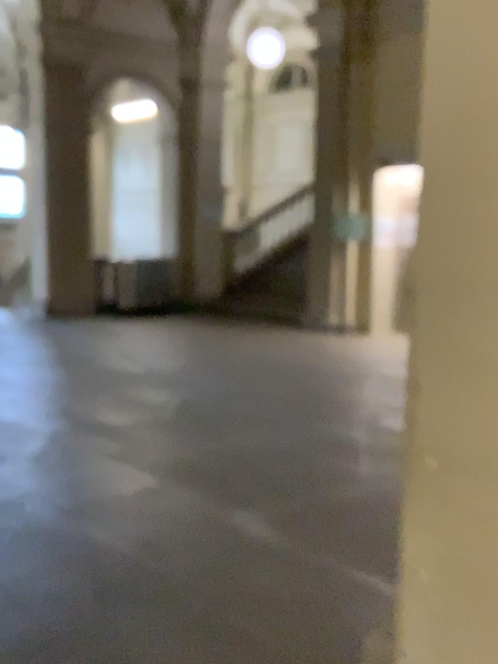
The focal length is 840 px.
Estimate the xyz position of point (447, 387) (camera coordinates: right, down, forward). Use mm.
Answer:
(562, 157, 2376)

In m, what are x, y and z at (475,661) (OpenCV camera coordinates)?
(0.64, 0.93, 2.35)

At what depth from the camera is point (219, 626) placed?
3295 millimetres

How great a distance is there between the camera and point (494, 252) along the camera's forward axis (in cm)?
223

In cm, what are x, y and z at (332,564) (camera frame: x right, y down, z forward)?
(39, 110, 394)

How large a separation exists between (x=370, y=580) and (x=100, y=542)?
134 centimetres

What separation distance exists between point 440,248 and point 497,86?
449 mm

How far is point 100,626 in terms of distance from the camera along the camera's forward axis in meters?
3.26

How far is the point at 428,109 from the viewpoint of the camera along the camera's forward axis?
238 cm

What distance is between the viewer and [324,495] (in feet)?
16.0

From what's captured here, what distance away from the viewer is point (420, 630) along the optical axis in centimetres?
250

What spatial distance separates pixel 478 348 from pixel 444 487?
424 mm

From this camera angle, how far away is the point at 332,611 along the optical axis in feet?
11.4

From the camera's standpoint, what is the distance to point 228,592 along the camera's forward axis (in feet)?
11.9

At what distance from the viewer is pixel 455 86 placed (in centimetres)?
229
